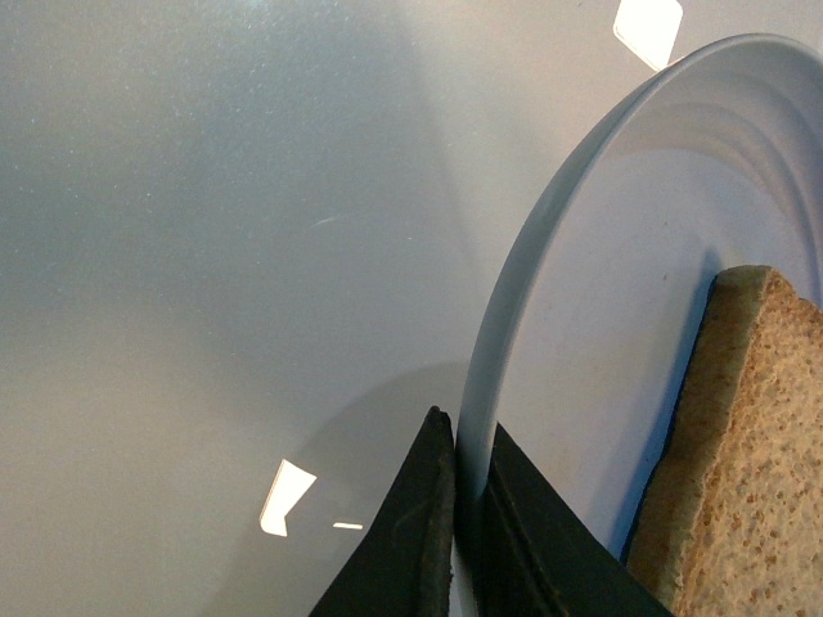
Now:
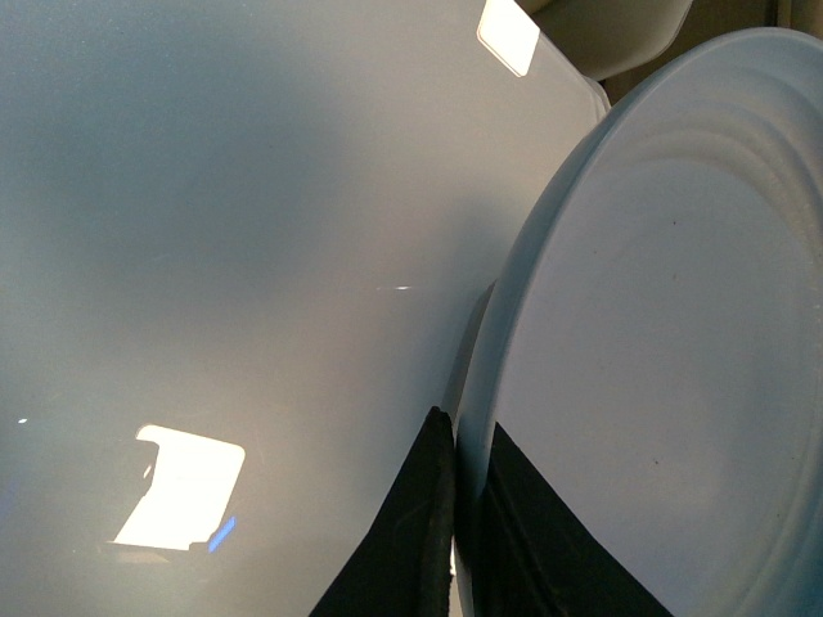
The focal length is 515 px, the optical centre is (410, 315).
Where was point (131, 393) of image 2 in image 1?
hidden
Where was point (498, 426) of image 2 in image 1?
on the gripper
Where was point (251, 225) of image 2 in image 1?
hidden
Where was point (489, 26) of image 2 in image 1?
out of view
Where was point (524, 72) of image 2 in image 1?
out of view
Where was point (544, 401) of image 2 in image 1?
moved
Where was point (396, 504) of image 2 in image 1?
on the gripper
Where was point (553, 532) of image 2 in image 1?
on the gripper
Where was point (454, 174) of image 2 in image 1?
out of view
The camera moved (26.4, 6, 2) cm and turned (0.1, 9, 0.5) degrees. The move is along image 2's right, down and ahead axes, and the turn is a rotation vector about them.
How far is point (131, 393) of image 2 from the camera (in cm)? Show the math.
Same point in image 1: hidden, so can't triangulate
Depth by eye: about 30.7 cm
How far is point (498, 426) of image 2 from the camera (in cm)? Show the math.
Same point in image 1: it moves with the camera, so can't triangulate
Depth by eye: about 8.8 cm
